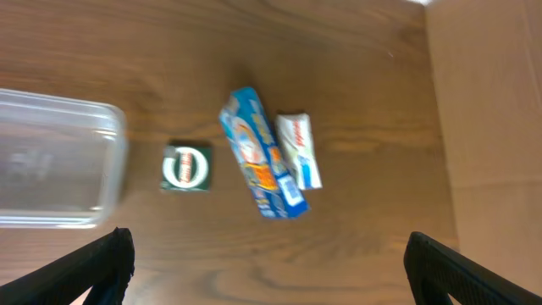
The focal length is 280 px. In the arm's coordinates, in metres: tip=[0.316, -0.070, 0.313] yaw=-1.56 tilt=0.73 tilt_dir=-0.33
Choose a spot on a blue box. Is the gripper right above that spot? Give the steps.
Blue box: pixel (275, 191)
Where the gripper would land: (204, 228)
Gap right in the image ≈ 0.079 m
Gap up in the image ≈ 0.047 m
Image right, in the arm's axes = (cos(yaw), sin(yaw)) = (cos(-1.56), sin(-1.56)) = (0.011, -1.000)
Image up, in the arm's axes = (-sin(yaw), cos(yaw)) = (1.000, 0.011)
Move = gap right × image right + gap up × image up = 0.079 × (0.011, -1.000) + 0.047 × (1.000, 0.011) = (0.048, -0.078) m
Target = tip + move = (0.316, -0.070) + (0.048, -0.078) = (0.364, -0.148) m
Distance to move = √(0.048² + (-0.078)²) = 0.092 m
Lined up (within 0.02 m)? 0.092 ≥ 0.02, so no
